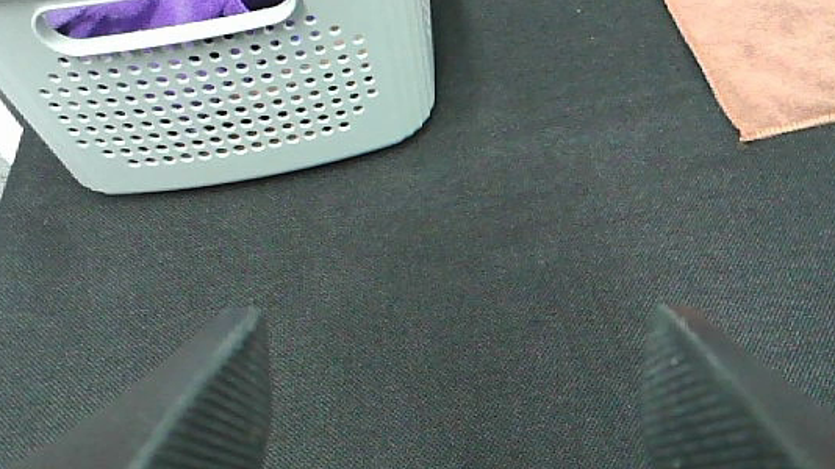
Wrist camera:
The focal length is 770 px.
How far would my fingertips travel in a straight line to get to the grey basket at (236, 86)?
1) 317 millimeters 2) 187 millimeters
1

